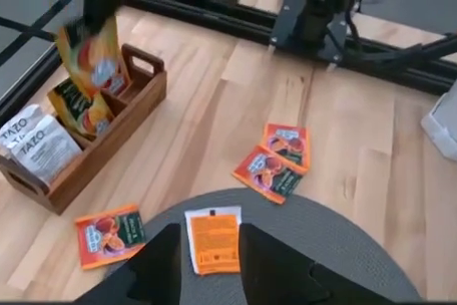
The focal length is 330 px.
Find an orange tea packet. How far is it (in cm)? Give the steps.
Position in the image: (285, 139)
Edge pixels: (261, 145), (309, 151)
Apparent size = √((309 - 261)² + (151 - 145)²) = 48 px
Physical size ≈ 6.8 cm
Depth = focal length · physical size / apparent size = 330 · 6.8 / 48 = 46.8 cm
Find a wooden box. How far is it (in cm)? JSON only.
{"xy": [133, 105], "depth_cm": 42.5}
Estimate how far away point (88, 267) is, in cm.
35.5
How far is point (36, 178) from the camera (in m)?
0.346
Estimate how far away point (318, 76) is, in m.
0.547
